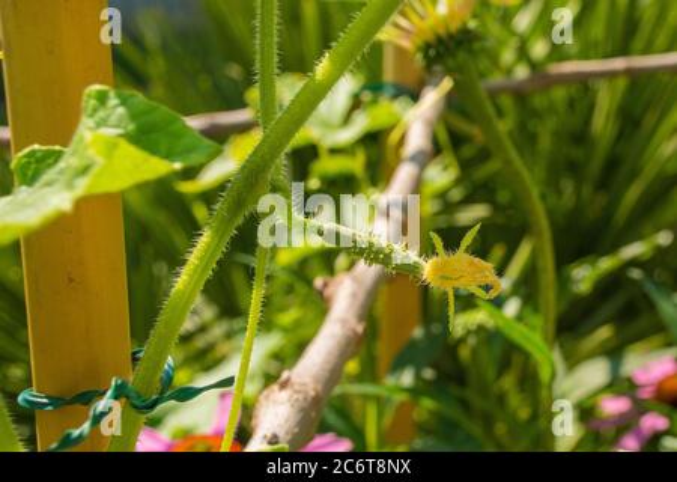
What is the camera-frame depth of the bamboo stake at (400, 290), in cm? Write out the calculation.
Edges: (403, 49), (398, 444)
Real size across the view ≈ 15.0 cm
Size in the image = √((403 - 398)² + (444 - 49)²) = 395 px
Focal length ≈ 2320 px
Distance = focal length × real size / size in the image = 2320 × 15.0 / 395 = 88.1 cm
